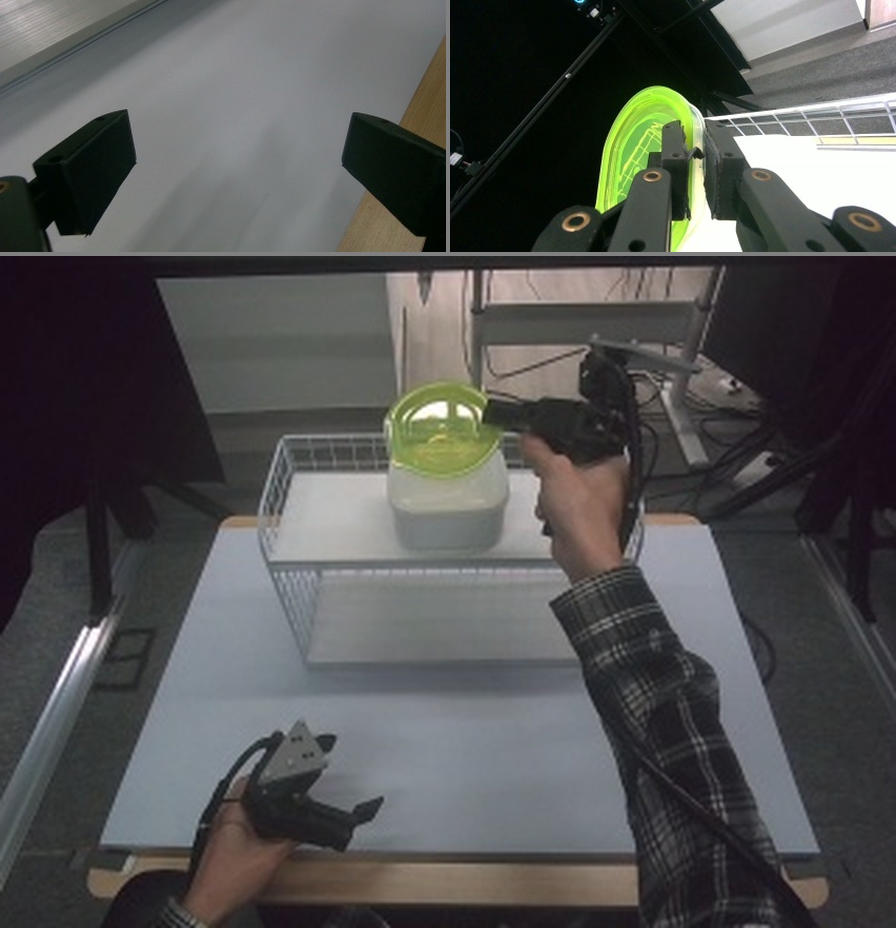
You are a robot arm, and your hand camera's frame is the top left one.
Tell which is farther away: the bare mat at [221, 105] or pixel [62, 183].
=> the bare mat at [221, 105]
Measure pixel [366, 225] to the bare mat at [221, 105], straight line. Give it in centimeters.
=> around 12.1 centimeters
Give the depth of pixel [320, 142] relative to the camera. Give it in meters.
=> around 0.158 meters
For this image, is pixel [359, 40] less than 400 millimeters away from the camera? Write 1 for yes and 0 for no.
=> 1
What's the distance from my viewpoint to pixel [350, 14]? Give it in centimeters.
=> around 24.3 centimeters
